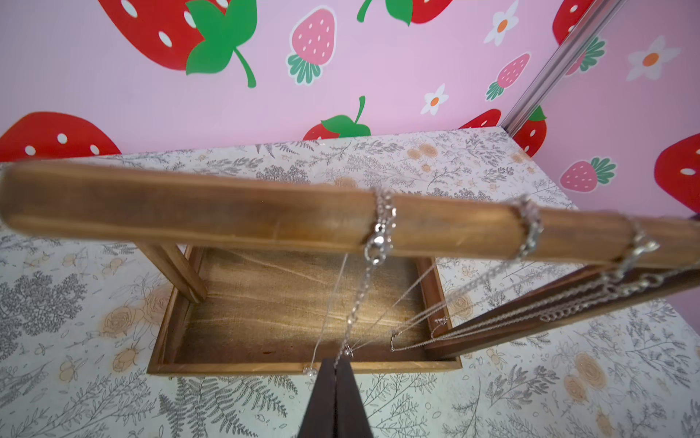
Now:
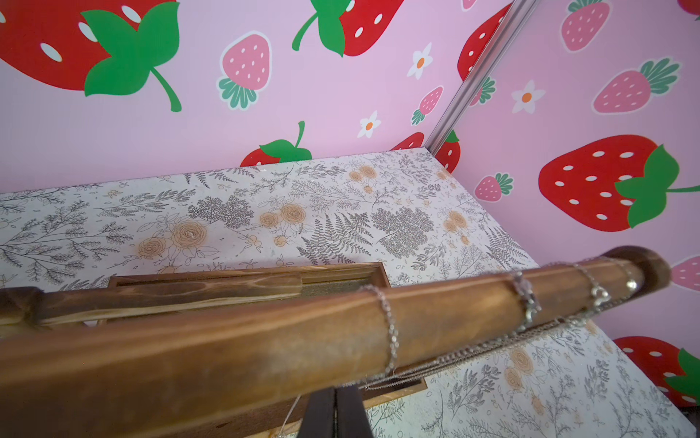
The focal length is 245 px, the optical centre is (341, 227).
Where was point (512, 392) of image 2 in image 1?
[571, 402]
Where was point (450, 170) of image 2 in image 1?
[530, 153]
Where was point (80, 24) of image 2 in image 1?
[185, 13]
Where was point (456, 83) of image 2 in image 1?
[549, 47]
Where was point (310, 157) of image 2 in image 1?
[368, 133]
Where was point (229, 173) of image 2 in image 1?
[292, 146]
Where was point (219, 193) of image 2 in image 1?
[282, 163]
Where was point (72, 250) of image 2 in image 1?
hidden
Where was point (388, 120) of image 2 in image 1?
[458, 94]
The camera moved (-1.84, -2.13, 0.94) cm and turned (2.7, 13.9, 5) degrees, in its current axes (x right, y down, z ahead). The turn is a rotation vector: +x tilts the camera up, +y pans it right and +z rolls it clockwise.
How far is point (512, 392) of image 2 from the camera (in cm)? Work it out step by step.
In image 1: (571, 402)
Lens distortion: small, but non-square pixels can throw off triangulation
Depth ~ 32.6 cm
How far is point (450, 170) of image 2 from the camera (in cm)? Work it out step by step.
In image 1: (530, 153)
Lens distortion: small
With the camera's turn undone = (530, 153) rotated by (-2.7, -13.9, -5) degrees = (442, 163)
Shift in x = 442 - 450 = -8 px, too small to triangulate
Depth ~ 70.8 cm
